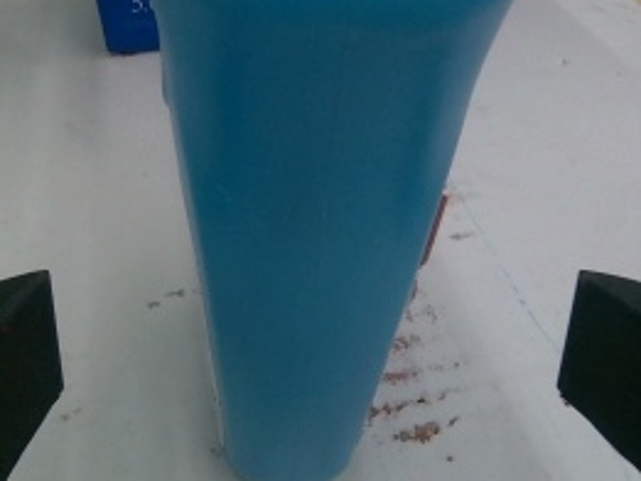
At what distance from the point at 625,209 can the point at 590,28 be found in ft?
0.577

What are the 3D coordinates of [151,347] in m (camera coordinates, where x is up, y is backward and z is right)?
(-0.040, -0.192, -0.063)

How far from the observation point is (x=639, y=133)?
0.305 metres

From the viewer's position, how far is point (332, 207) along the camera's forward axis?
0.236ft

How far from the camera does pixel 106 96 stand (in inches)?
11.42

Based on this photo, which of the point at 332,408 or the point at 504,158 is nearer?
the point at 332,408

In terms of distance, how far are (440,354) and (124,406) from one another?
0.116 meters

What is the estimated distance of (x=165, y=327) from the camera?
0.652 ft

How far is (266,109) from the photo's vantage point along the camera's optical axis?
0.198 ft

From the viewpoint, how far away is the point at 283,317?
0.298 feet

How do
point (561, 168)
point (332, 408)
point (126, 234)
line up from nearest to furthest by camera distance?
point (332, 408)
point (126, 234)
point (561, 168)

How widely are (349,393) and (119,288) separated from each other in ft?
0.420

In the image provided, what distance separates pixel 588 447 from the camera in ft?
0.608

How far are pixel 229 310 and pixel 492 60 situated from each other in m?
0.306

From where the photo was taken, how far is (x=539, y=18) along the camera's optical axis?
385mm

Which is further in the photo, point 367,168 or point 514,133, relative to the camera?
point 514,133

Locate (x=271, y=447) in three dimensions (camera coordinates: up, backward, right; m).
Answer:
(-0.053, -0.133, -0.013)

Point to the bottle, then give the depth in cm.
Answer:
(318, 212), 7.3 cm
